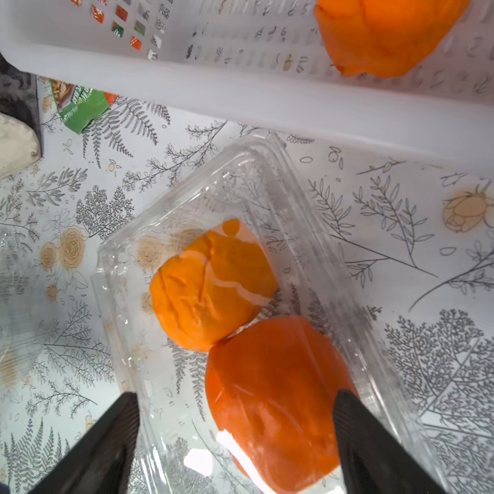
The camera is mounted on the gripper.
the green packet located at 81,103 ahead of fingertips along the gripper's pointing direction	24 cm.
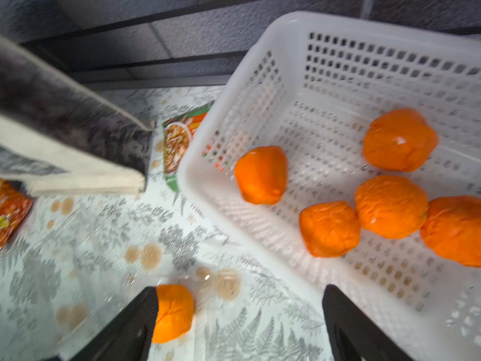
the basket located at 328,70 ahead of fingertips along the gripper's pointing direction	26 cm.
